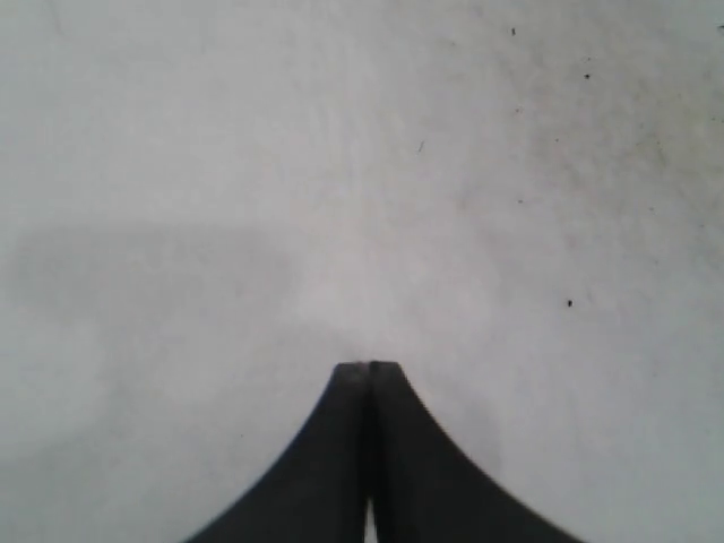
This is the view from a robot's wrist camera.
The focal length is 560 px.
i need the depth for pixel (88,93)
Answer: Looks like 17.3 centimetres.
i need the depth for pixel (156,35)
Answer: Looks like 19.0 centimetres.
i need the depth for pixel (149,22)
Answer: Looks like 19.1 centimetres.
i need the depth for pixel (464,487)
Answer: Looks like 7.2 centimetres.
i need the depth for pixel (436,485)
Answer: Looks like 7.2 centimetres.
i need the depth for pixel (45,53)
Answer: Looks like 17.3 centimetres.
